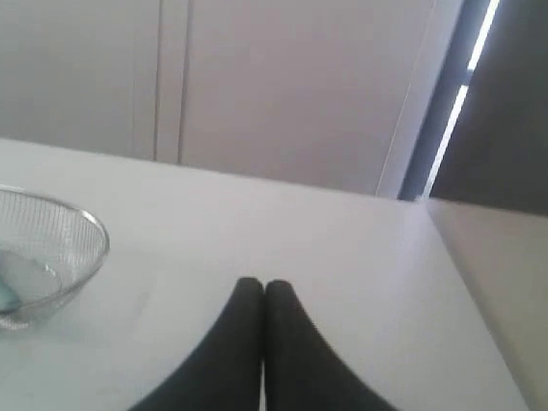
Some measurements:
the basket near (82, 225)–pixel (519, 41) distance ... 85 cm
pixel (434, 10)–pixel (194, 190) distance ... 60 cm
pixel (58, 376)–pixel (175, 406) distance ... 42 cm
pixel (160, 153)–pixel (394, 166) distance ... 54 cm
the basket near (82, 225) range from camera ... 54 cm
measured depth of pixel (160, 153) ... 111 cm
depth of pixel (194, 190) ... 75 cm
